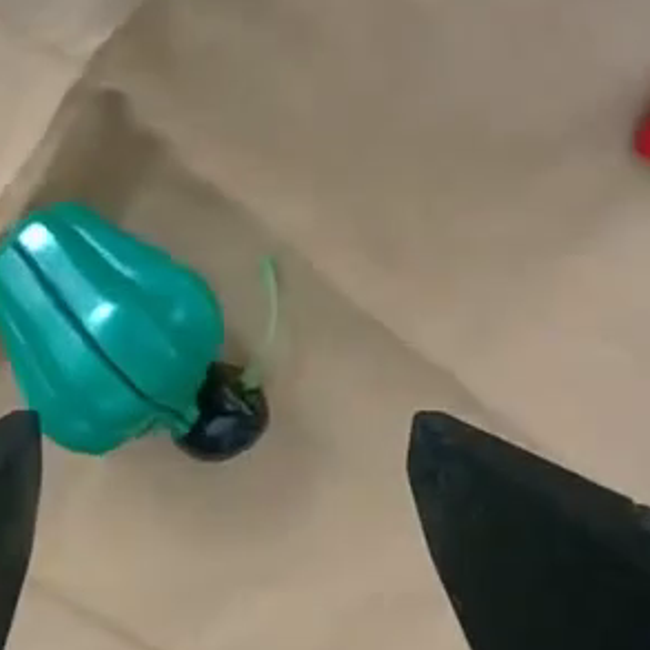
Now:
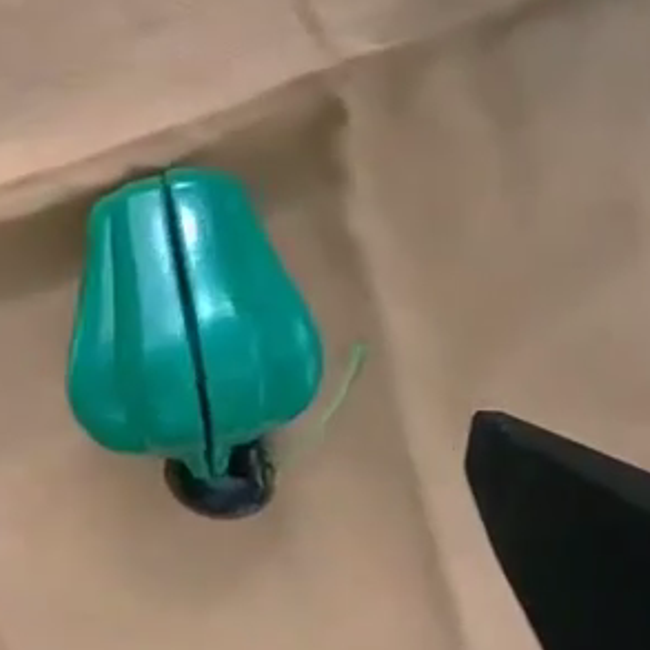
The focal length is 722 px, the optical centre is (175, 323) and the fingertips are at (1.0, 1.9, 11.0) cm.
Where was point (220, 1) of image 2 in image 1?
out of view
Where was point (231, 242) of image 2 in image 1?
[85, 254]
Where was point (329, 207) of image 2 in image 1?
[163, 171]
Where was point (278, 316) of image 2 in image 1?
[155, 287]
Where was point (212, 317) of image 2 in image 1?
[99, 320]
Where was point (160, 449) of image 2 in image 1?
[133, 431]
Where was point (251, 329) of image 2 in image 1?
[137, 309]
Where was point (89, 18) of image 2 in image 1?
out of view
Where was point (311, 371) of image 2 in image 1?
[211, 313]
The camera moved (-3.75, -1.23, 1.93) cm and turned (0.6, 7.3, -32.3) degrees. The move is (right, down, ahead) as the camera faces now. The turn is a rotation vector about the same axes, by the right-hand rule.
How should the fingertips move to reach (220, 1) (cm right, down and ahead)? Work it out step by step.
Same point in image 1: out of view, so can't triangulate
Depth by eye ~ 14.3 cm
Right of the camera = (x - centre x) * depth / focal length = (220 - 175) * 14.3 / 722 = 0.9 cm
Down from the camera = (y - centre y) * depth / focal length = (1 - 323) * 14.3 / 722 = -6.4 cm
Offset = (right, down, depth) - fingertips = (0.9, -6.4, 14.3) - (1.0, 1.9, 11.0) = (-0.1, -8.3, 3.3) cm
Would closing now pinch that exact spot? no
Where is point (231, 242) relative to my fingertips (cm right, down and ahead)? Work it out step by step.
Same point in image 1: (85, 254)
Lens distortion: small
Without the rotation = (85, 254) rotated by (-0.6, -7.3, 32.3) degrees = (45, 196)
Parallax in x = 45 - 231 = -186 px
Pixels from centre = 45 - 175 = -130 px
Depth = (focal length * move right - pixels from centre * move ahead) / parallax = (722 * (-3.75) - (-130) * 1.93) / (-186) = (-2707.5 - (-250.9)) / (-186) = -2456.6 / (-186) = 13.2 cm
Right of the camera = (x - centre x) * depth / focal length = (231 - 175) * 13.2 / 722 = 1.0 cm
Down from the camera = (y - centre y) * depth / focal length = (242 - 323) * 13.2 / 722 = -1.5 cm
Offset = (right, down, depth) - fingertips = (1.0, -1.5, 13.2) - (1.0, 1.9, 11.0) = (0.0, -3.4, 2.2) cm
Would closing now pinch that exact spot? no
